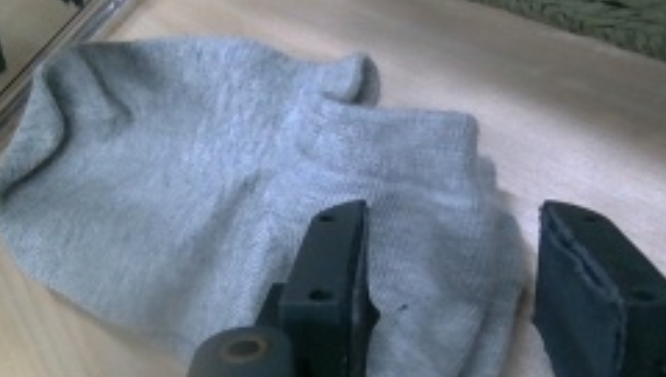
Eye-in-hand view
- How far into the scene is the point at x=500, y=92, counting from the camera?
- 146 mm
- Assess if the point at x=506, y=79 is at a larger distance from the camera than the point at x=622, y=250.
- yes
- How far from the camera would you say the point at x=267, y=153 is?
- 163 mm
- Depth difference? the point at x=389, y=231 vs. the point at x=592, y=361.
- 45 mm
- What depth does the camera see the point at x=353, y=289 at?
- 76 mm
